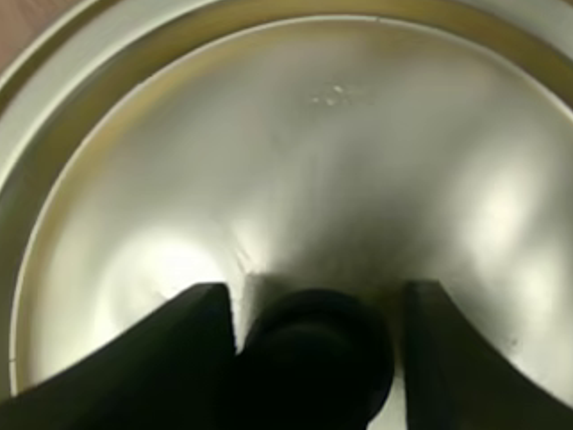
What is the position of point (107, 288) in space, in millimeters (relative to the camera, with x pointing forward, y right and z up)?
(158, -37, -15)

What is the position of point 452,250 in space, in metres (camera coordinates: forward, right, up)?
(0.143, 0.035, -0.007)

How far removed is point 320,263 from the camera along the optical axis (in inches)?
5.89

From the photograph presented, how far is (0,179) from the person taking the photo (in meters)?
0.15

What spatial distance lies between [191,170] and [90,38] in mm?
34

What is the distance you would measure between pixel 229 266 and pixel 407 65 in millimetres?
57

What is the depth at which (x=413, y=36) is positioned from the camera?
13.8 cm

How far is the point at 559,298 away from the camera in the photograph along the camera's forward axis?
0.451 ft

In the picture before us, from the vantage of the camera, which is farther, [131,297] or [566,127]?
[131,297]

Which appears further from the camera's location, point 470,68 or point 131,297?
point 131,297

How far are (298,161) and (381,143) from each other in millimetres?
18

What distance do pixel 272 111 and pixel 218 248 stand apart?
0.03 m

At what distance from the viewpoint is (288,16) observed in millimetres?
142

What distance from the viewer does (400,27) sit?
0.14 meters

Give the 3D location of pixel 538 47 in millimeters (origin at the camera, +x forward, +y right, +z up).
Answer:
(128, 49, 33)

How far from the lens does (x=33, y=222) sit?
6.12 inches

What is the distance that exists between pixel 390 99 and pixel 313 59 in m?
0.02

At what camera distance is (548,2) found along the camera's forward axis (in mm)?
124

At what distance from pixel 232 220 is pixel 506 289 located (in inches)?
2.33

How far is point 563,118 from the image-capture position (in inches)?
5.24
